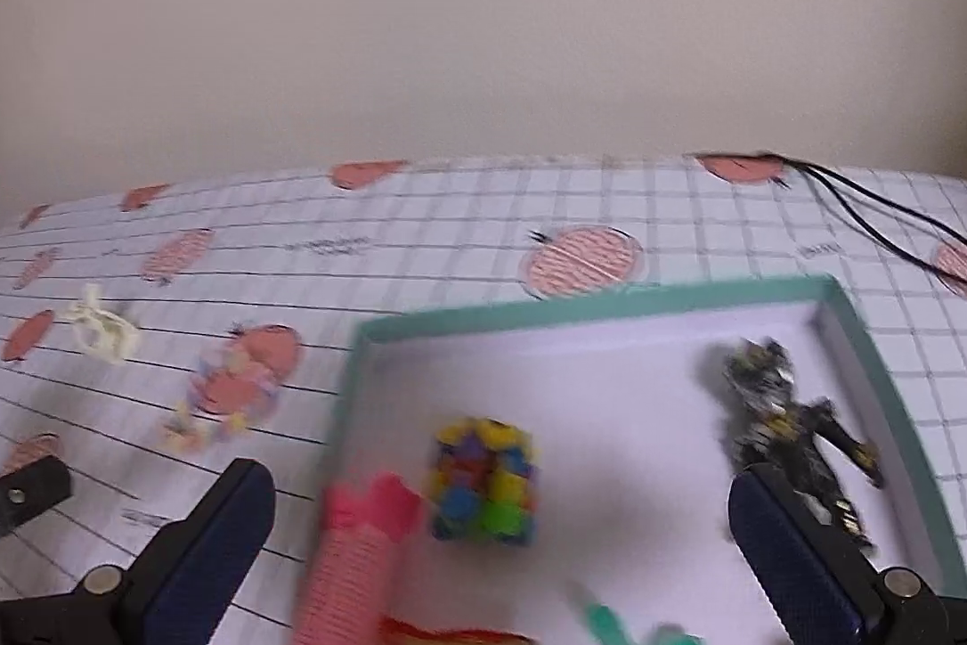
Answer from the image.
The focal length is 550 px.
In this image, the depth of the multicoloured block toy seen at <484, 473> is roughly 181 millimeters.
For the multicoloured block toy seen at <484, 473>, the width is 37 millimeters.
